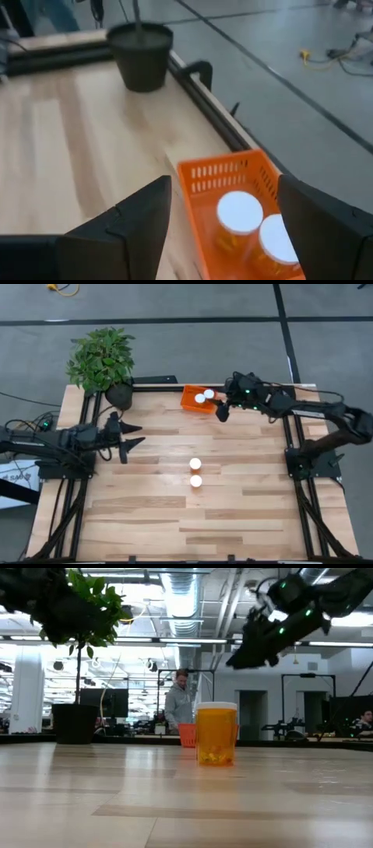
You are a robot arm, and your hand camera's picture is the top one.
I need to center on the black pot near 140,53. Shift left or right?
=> left
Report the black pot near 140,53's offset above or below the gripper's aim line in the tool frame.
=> 0.04m up
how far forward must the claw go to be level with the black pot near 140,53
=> 0.34m
